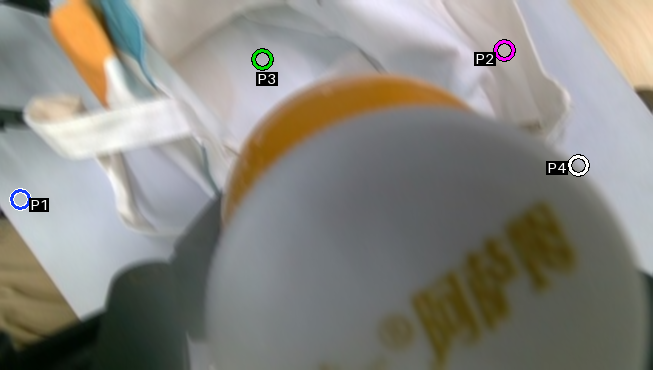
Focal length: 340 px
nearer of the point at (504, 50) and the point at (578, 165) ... The point at (504, 50)
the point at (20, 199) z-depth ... 12 in
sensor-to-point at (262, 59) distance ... 11 in
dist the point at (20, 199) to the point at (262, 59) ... 10 in
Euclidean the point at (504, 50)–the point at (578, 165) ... 5 in
